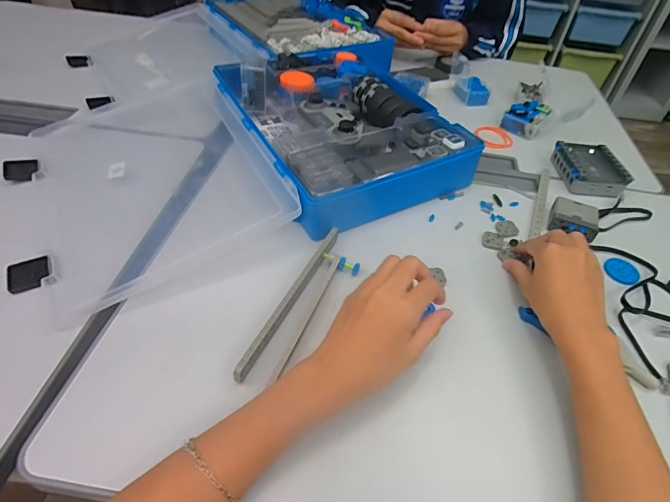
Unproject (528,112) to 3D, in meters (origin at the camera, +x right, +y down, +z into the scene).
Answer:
(0.336, -0.239, 0.675)

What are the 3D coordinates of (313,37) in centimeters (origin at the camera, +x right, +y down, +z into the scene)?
(-3.8, -39.3, 74.7)

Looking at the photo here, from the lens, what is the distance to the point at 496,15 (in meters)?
0.94

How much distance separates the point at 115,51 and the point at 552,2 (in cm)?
185.0

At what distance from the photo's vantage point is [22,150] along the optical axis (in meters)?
0.54

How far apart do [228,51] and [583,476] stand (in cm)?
101.0

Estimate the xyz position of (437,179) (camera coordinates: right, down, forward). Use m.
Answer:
(0.136, -0.095, 0.524)

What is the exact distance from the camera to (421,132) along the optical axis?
0.55 meters

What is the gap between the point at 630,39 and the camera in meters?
1.80

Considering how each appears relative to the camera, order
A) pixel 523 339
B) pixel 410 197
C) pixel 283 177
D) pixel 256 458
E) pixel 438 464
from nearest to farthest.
pixel 256 458 < pixel 438 464 < pixel 523 339 < pixel 283 177 < pixel 410 197

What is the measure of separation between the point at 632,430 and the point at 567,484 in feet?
0.23

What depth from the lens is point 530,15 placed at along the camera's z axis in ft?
6.10

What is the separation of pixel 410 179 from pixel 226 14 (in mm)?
586

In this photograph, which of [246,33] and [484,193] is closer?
[484,193]

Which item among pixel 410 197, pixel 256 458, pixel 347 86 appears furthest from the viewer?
pixel 347 86

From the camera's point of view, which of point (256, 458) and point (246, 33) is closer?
point (256, 458)

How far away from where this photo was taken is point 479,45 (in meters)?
0.88

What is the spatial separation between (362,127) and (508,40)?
66.2cm

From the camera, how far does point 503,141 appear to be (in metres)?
0.66

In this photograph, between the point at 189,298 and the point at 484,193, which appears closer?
the point at 189,298

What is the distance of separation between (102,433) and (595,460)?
0.43 m

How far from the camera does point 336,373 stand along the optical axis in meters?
0.31

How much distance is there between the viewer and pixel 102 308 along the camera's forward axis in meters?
0.40
